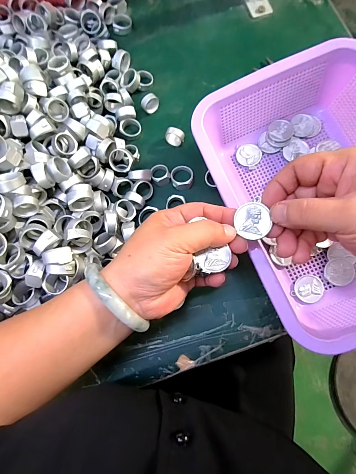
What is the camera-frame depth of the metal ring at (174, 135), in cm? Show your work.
Edge pixels: (174, 127), (174, 146)
Real size across the line of sight ≈ 2.4 cm
Size in pixels = 146 − 127 = 19 px
Focal length ≈ 280 px
Distance from the camera = focal length × real size / size in pixels = 280 × 2.4 / 19 = 35.4 cm
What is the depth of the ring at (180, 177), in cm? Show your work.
Edge pixels: (182, 165), (182, 190)
Real size across the line of sight ≈ 3.0 cm
Size in pixels = 190 − 165 = 25 px
Distance from the camera = focal length × real size / size in pixels = 280 × 3.0 / 25 = 33.6 cm
